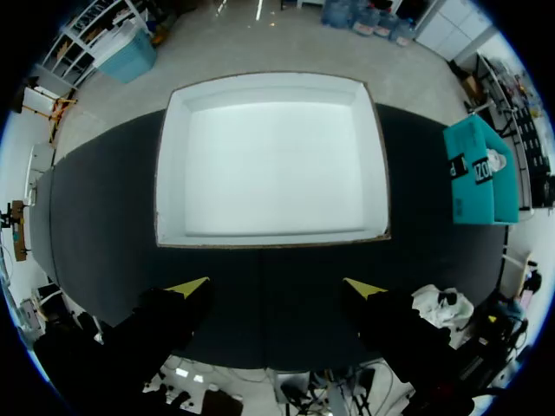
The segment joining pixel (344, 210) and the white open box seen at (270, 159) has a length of 7 in.
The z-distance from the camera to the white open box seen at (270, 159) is 14 in.
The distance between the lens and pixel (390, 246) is 14 in.
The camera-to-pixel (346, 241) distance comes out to 10 in.
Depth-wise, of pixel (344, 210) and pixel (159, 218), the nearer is pixel (159, 218).
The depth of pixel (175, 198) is 12 in.
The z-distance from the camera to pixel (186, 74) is 14 in.
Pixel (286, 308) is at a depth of 14 in.
